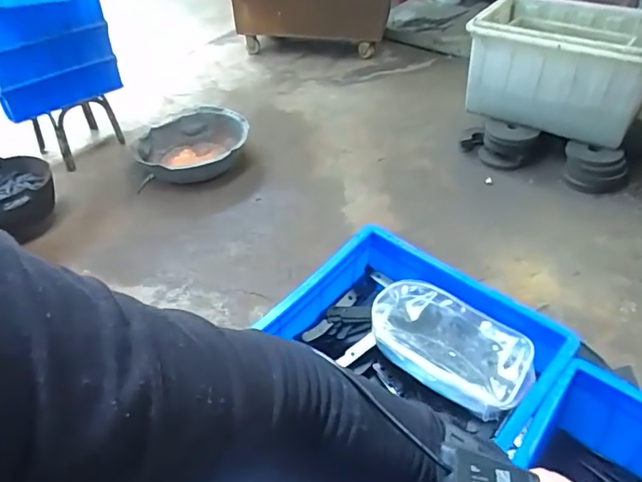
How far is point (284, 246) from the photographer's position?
1792 mm

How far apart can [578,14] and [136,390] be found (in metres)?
2.383

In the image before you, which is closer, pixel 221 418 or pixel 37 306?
pixel 37 306

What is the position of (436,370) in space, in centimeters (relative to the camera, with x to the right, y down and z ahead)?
(13.6, 15.2, 58.2)

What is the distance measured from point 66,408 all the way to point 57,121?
7.810ft

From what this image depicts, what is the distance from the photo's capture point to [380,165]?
2121 millimetres

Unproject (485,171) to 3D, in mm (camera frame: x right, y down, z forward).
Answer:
(680, -287, 2058)

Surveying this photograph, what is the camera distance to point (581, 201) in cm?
187.6

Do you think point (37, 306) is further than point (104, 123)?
No

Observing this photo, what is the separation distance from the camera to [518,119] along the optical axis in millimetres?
2001

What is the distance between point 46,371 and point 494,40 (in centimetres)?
203.3

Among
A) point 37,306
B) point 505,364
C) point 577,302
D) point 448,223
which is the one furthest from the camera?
point 448,223

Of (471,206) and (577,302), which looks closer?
(577,302)

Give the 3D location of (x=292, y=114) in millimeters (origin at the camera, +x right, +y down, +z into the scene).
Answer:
(-143, -637, 2486)

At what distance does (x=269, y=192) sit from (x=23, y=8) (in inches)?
43.36

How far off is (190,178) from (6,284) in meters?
2.008

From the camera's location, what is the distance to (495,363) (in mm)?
591

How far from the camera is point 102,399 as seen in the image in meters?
0.163

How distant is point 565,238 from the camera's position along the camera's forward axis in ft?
5.702

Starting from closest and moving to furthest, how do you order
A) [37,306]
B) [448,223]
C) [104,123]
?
1. [37,306]
2. [448,223]
3. [104,123]

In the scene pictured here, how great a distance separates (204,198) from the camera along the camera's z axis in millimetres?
2098

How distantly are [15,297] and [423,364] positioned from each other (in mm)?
507

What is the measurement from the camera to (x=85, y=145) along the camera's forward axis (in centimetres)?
234.9
